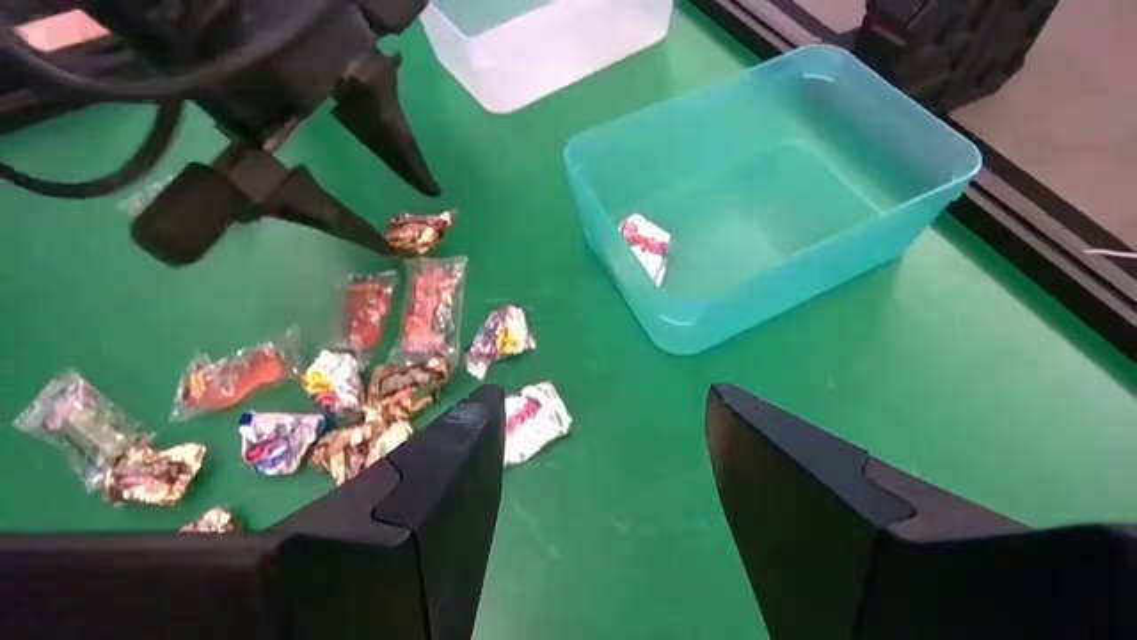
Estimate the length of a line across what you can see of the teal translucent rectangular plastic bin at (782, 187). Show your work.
Real size: about 13.4 cm
Edges: (726, 80), (828, 291)
Apparent size = sqrt((828 - 726)^2 + (291 - 80)^2) = 234 px
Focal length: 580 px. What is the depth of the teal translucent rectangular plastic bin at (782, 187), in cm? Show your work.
Depth = focal length * real size / apparent size = 580 * 13.4 / 234 = 33.2 cm
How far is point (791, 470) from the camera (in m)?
0.077
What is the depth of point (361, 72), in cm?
28.4
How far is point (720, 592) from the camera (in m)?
0.248
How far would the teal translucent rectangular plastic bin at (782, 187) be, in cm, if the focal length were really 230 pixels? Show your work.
Depth = focal length * real size / apparent size = 230 * 13.4 / 234 = 13.2 cm
